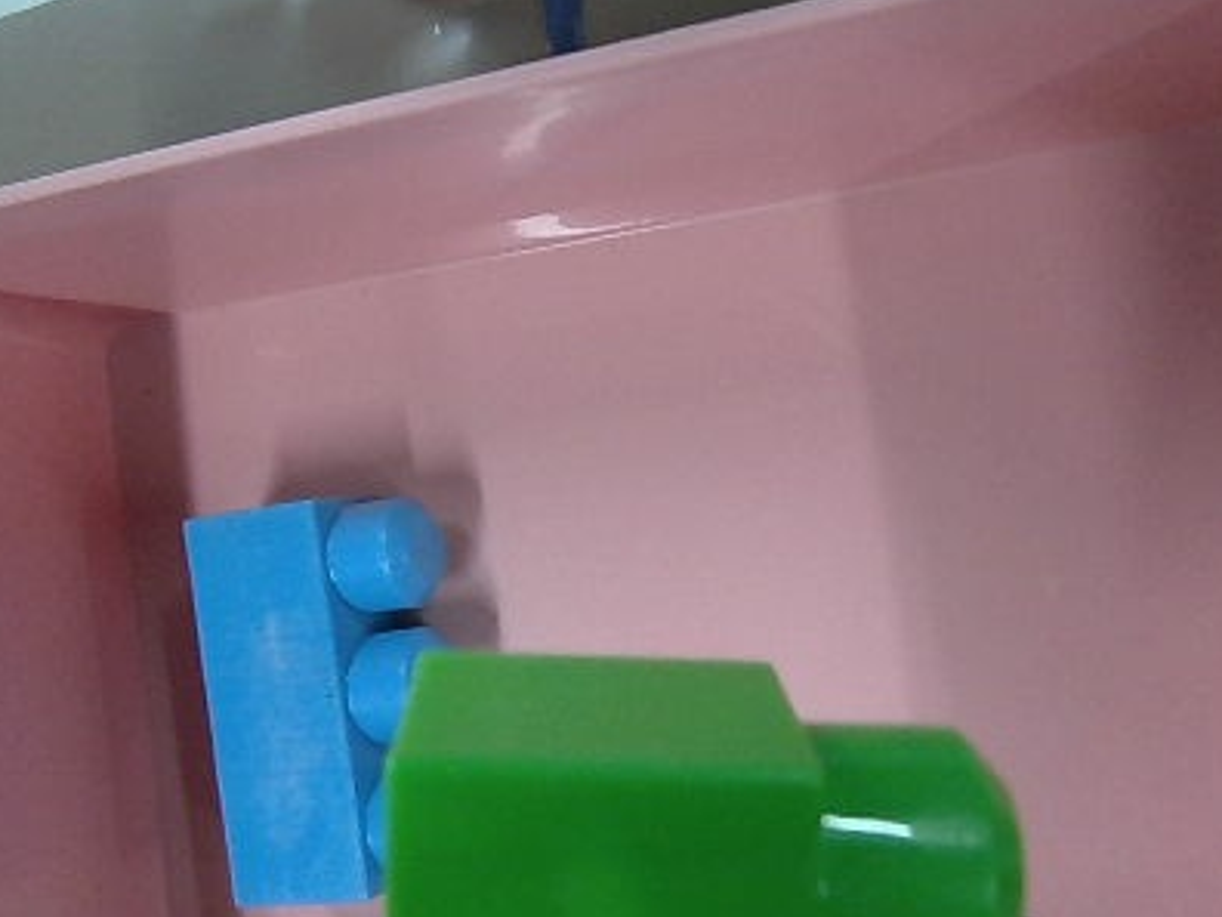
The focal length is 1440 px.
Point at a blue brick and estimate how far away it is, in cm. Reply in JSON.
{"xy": [279, 569], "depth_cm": 34.1}
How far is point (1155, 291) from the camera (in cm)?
30.3
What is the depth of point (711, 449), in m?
0.34
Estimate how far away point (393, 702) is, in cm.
33.3
